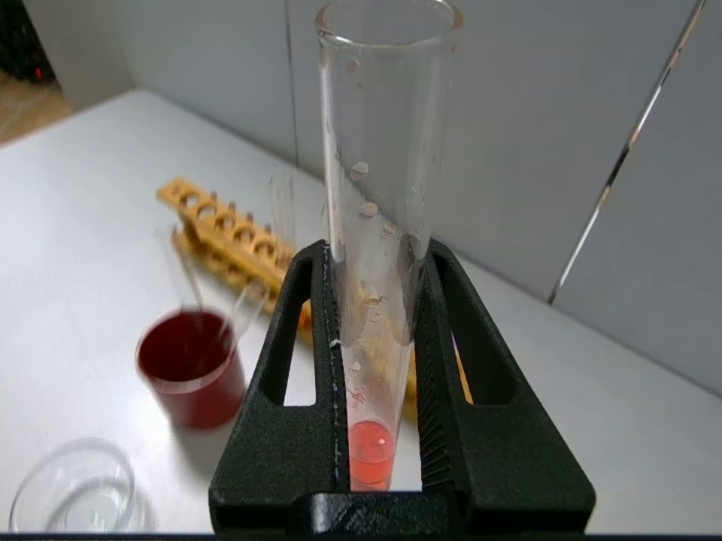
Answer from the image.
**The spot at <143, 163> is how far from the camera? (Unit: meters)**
0.717

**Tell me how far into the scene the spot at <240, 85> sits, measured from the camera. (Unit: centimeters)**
69.9

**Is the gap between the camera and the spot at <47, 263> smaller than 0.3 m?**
No.

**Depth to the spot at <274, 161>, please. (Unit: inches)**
28.9

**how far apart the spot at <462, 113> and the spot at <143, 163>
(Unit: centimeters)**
48.2

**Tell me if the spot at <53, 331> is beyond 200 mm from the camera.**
Yes.

